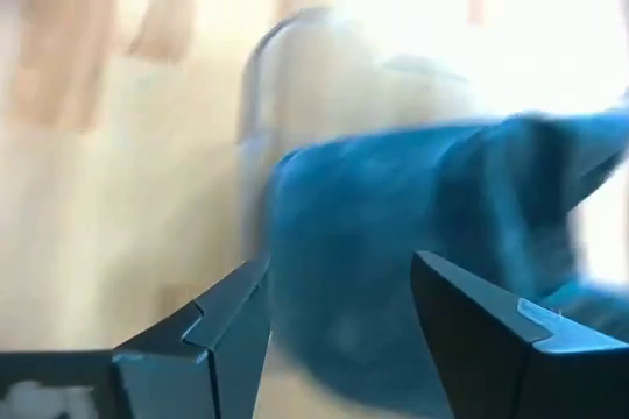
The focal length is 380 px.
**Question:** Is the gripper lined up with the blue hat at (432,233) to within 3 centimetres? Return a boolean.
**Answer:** False

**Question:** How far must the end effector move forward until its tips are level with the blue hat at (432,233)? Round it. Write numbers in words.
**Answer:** Five centimetres.

